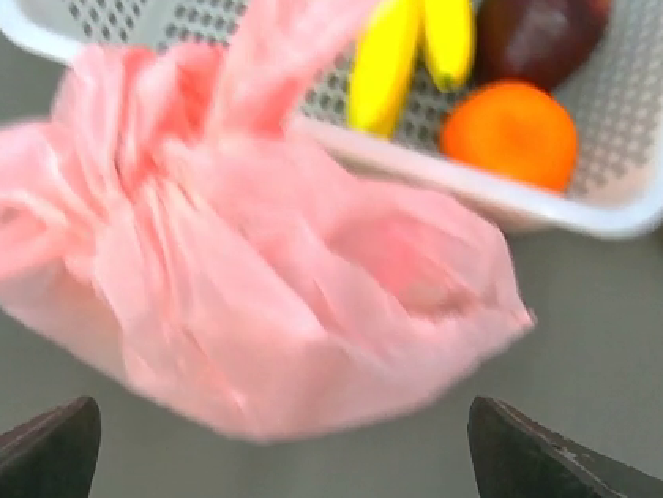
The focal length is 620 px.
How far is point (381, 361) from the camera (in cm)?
23.7
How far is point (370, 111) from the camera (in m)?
0.33
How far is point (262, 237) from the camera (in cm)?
21.0
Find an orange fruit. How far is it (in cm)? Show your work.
Pixel: (509, 132)
Edge pixels: (453, 109), (576, 150)
Apparent span = √((576 - 453)² + (150 - 109)²) = 130 px
Real span ≈ 7.0 cm
Distance from the camera = focal length · real span / apparent span = 620 · 7.0 / 130 = 33.4 cm
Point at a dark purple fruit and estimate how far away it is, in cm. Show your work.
Pixel: (543, 13)
Edge pixels: (479, 10), (606, 25)
Apparent span = √((606 - 479)² + (25 - 10)²) = 128 px
Real span ≈ 7.1 cm
Distance from the camera = focal length · real span / apparent span = 620 · 7.1 / 128 = 34.4 cm
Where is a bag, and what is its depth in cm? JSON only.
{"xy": [267, 290], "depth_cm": 21.1}
